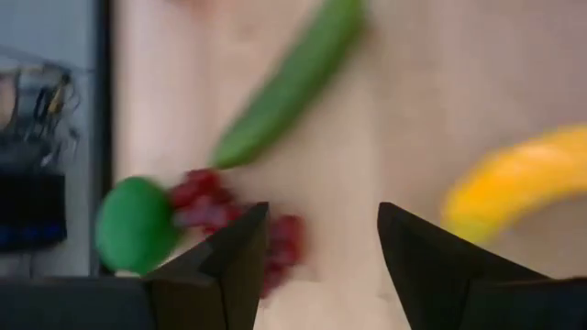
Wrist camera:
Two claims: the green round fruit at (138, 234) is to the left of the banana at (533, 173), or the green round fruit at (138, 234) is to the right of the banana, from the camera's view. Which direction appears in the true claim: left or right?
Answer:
Left
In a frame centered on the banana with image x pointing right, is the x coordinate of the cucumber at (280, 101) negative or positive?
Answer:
Negative
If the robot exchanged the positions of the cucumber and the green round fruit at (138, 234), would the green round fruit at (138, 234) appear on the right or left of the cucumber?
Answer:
Right
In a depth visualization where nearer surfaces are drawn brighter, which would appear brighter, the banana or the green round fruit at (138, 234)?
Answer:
The banana
